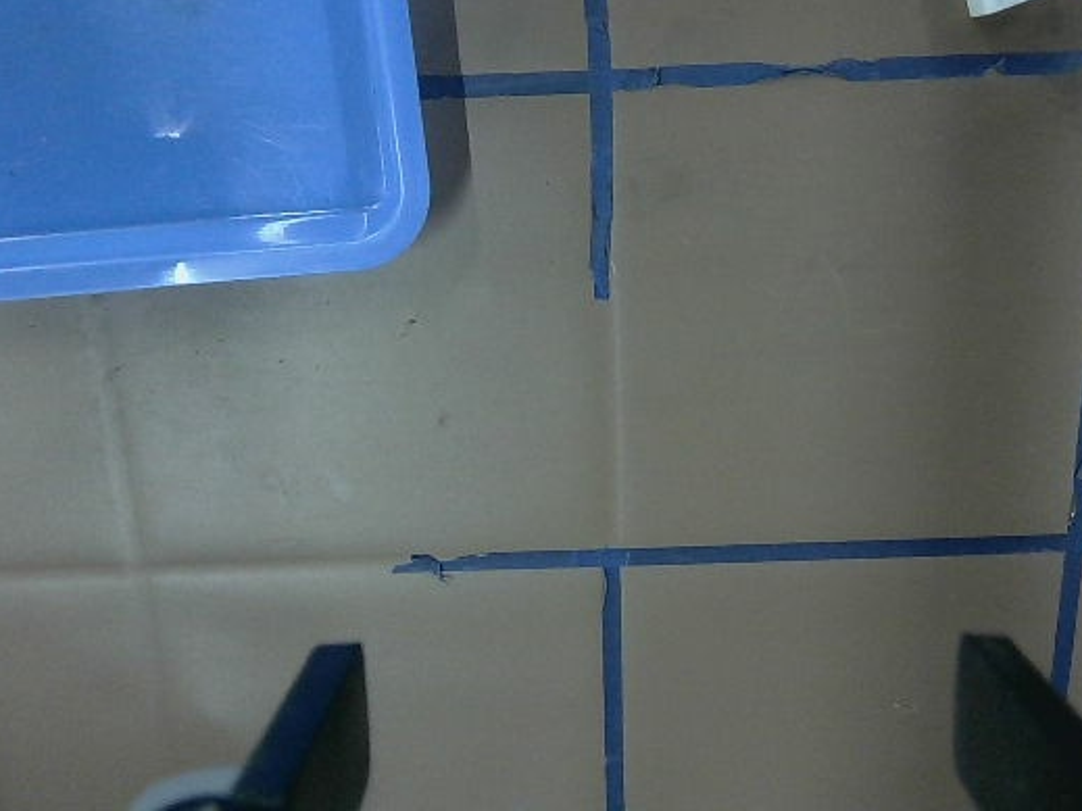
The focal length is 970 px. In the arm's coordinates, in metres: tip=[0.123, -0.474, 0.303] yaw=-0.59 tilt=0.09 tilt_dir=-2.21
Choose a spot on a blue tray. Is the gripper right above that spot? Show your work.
Blue tray: at (165, 82)
Spot straight below the gripper: (612, 304)
Gap right in the image ~ -0.199 m
Gap up in the image ~ 0.107 m
Image right, in the arm's axes = (cos(yaw), sin(yaw)) = (cos(-0.59), sin(-0.59)) = (0.831, -0.556)
Image up, in the arm's axes = (-sin(yaw), cos(yaw)) = (0.556, 0.831)
Move = gap right * image right + gap up * image up = -0.199 * (0.831, -0.556) + 0.107 * (0.556, 0.831) = (-0.106, 0.200) m
New position = tip + move = (0.123, -0.474) + (-0.106, 0.200) = (0.017, -0.274) m
Length of the move = sqrt((-0.106)**2 + 0.200**2) = 0.226 m
Lined up (within 0.02 m)? 0.226 >= 0.02, so no
